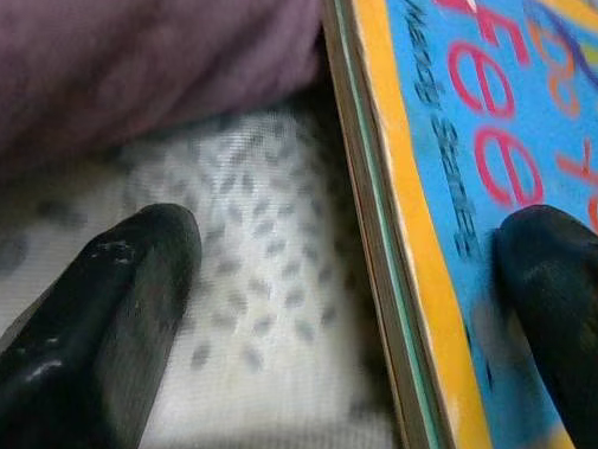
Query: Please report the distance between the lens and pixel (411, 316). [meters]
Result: 0.086m.
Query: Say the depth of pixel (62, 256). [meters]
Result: 0.094m.
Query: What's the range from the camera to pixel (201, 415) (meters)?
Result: 0.091m.
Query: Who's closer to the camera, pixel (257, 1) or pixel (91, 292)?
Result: Pixel (91, 292).
